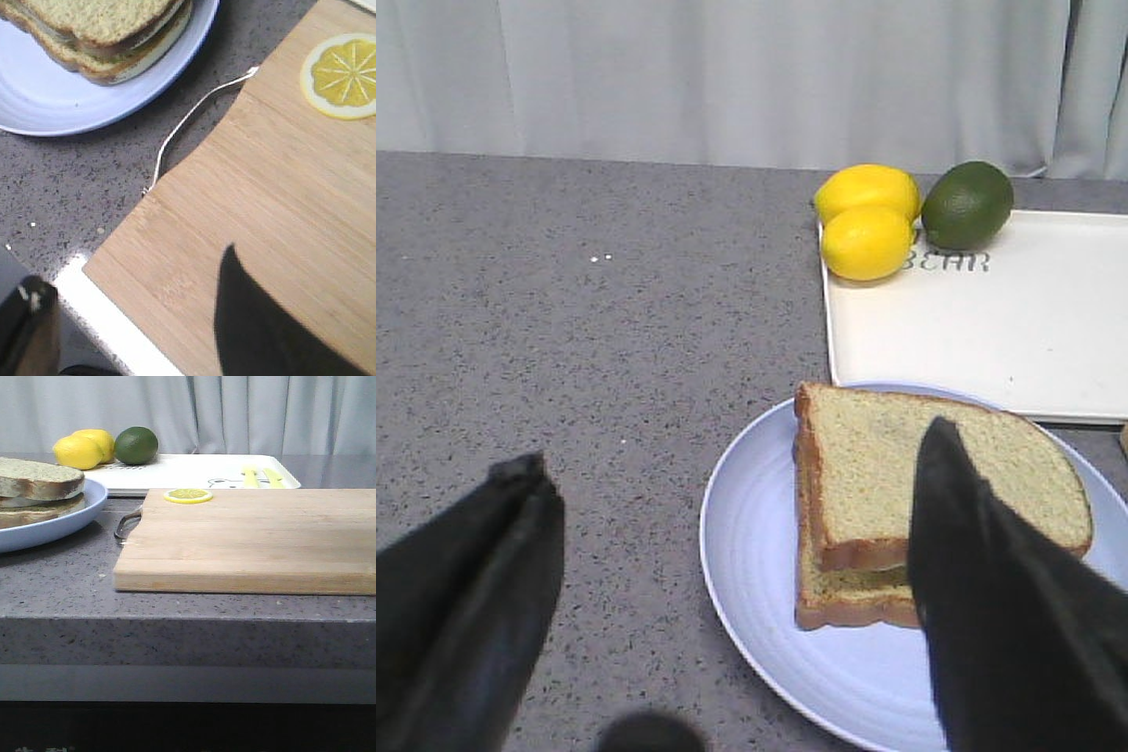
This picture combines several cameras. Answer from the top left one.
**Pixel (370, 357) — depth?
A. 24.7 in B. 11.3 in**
B

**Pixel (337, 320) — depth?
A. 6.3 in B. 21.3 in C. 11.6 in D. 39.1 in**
C

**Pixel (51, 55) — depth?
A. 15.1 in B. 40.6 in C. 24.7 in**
A

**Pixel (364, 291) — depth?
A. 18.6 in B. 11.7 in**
B

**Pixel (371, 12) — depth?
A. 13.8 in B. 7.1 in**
A

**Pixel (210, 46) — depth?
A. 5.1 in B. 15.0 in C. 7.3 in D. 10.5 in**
B

